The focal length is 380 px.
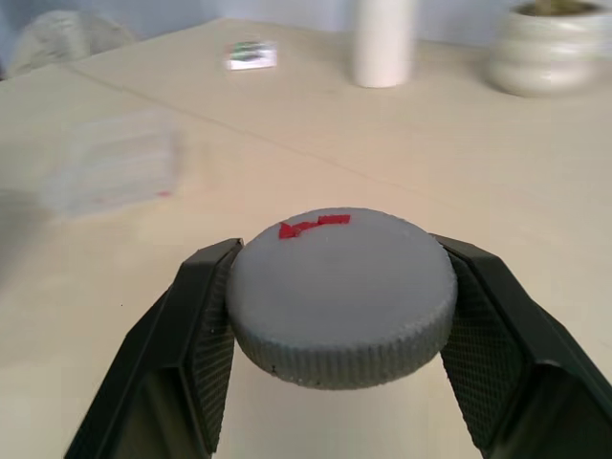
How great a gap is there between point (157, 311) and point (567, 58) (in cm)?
47.1

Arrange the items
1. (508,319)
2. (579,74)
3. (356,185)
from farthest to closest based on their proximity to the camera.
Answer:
(579,74), (356,185), (508,319)

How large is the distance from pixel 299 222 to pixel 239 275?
0.071ft

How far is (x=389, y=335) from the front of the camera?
6.2 centimetres

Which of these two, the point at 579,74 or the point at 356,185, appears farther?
the point at 579,74

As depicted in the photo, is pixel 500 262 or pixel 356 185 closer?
pixel 500 262

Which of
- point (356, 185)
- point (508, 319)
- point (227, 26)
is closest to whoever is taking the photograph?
point (508, 319)

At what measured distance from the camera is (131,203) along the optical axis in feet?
1.06

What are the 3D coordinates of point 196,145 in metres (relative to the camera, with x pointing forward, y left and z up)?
(0.406, 0.113, 0.088)

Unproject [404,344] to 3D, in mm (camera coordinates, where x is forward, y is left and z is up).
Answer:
(63, -17, -19)

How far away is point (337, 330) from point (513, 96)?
0.48 m

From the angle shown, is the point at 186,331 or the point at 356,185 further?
the point at 356,185

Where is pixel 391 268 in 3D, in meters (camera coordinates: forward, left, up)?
(0.076, -0.018, -0.008)

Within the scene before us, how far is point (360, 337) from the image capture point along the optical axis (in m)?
0.06

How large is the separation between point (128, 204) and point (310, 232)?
0.28 metres

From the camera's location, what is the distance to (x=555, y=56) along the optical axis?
38.4cm

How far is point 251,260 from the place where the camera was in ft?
0.27

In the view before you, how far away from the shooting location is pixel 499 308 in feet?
0.21

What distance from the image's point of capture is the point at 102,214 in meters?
0.32

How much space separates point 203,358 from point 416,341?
3.6cm

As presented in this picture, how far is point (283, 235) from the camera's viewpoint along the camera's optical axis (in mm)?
88

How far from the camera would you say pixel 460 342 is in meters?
0.07

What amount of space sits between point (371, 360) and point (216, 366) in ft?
0.10
